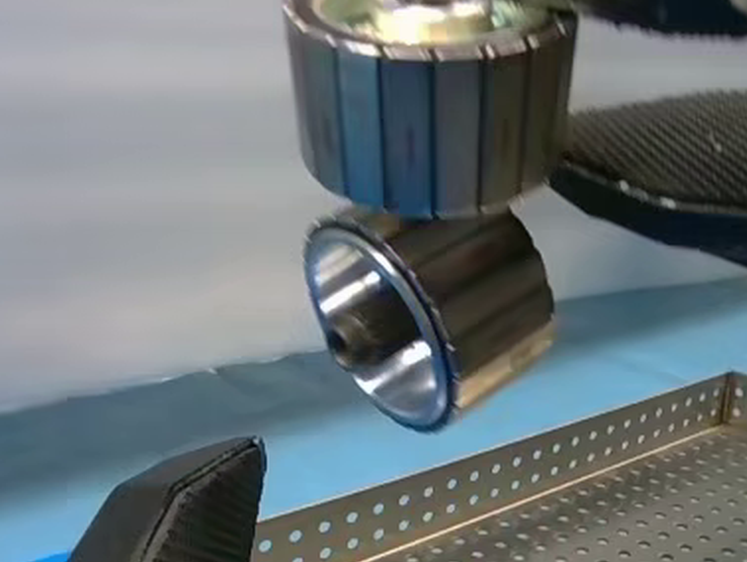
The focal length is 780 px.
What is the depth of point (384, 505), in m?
0.399
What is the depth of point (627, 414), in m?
0.500
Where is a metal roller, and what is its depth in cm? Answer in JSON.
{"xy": [431, 82], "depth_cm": 9.3}
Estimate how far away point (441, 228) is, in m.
0.112
